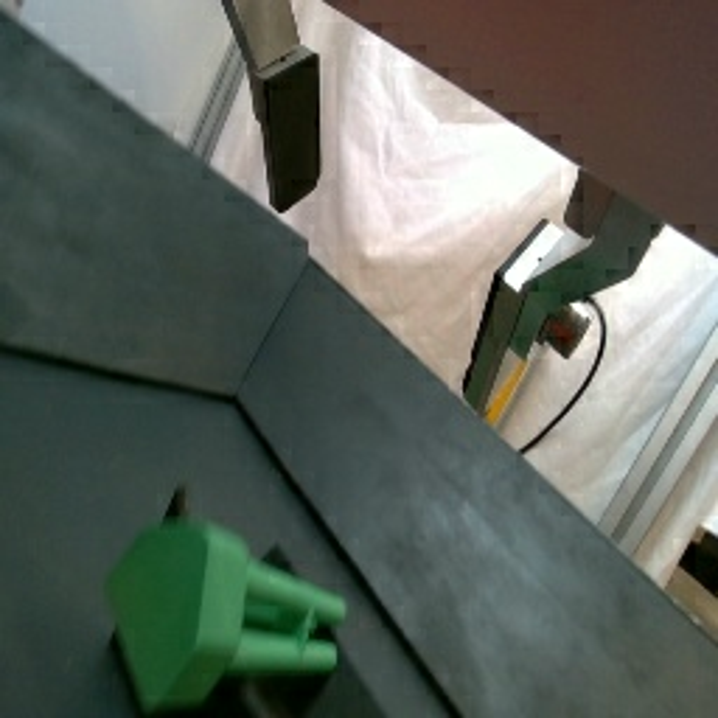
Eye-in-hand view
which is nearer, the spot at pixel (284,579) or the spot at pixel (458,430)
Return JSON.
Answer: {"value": "spot at pixel (284,579)"}
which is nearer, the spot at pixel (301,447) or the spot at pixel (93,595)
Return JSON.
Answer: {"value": "spot at pixel (93,595)"}
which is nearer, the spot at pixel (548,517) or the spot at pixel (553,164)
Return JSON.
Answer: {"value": "spot at pixel (548,517)"}
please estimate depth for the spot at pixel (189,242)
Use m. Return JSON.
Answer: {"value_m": 0.479}
